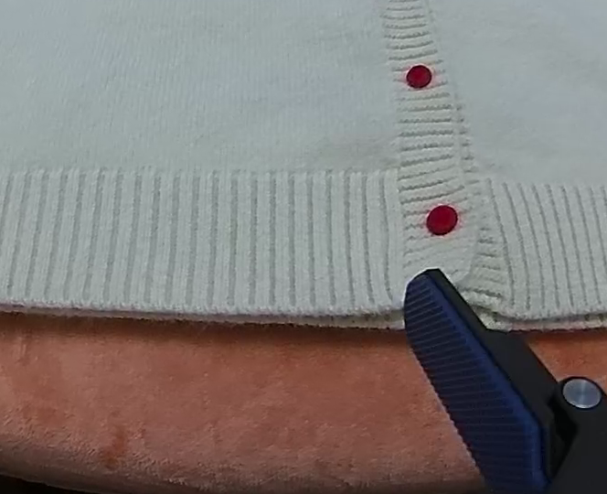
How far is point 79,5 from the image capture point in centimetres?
25.9

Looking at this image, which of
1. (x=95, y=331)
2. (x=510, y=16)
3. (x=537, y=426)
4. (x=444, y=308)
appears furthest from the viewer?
(x=510, y=16)

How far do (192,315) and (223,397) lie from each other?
0.034m

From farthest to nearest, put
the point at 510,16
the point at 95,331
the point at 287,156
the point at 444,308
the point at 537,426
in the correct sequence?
the point at 510,16 > the point at 287,156 > the point at 95,331 > the point at 444,308 > the point at 537,426

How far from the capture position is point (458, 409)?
0.098 m

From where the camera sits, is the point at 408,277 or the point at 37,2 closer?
the point at 408,277

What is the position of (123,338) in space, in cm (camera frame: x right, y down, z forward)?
(-6.6, 3.6, 20.4)

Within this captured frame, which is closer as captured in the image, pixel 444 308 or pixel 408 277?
pixel 444 308

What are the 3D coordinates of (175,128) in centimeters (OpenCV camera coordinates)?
(-5.5, -5.1, 23.3)

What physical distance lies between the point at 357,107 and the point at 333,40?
43mm

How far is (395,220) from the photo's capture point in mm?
221

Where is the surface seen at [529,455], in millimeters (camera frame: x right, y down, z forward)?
(34, 32, 74)

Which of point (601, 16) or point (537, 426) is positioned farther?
point (601, 16)

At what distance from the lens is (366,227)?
0.220 metres

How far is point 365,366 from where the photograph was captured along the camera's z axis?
8.38 inches

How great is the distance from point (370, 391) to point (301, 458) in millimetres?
36

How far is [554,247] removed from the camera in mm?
225

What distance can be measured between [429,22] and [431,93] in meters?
0.050

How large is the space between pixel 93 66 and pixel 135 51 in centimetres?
2.2

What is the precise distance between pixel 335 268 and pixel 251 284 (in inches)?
1.23

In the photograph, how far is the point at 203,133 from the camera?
23.3 cm

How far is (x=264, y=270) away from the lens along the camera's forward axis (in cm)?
20.8

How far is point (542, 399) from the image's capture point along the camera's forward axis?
0.265 feet
